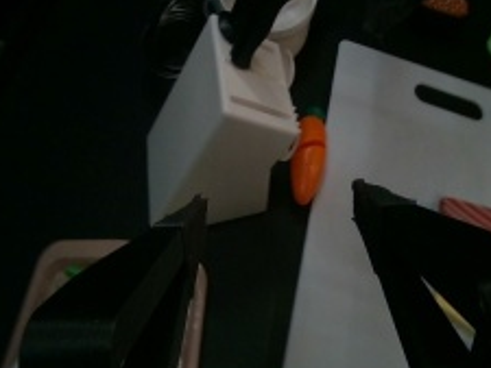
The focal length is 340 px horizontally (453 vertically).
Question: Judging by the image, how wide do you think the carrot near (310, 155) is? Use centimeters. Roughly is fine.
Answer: About 3 cm.

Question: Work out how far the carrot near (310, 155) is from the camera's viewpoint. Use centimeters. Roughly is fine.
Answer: About 33 cm.

